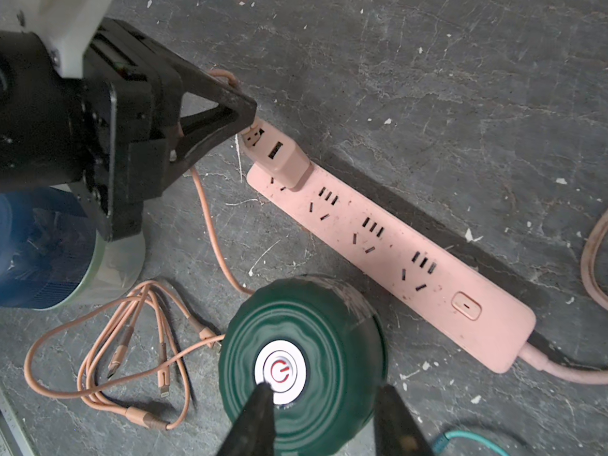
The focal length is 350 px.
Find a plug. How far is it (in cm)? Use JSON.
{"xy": [271, 148], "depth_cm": 23.9}
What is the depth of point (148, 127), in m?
0.128
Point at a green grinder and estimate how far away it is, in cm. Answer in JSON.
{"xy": [302, 342], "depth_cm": 16.3}
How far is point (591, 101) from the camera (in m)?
0.265
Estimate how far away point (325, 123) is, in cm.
31.5
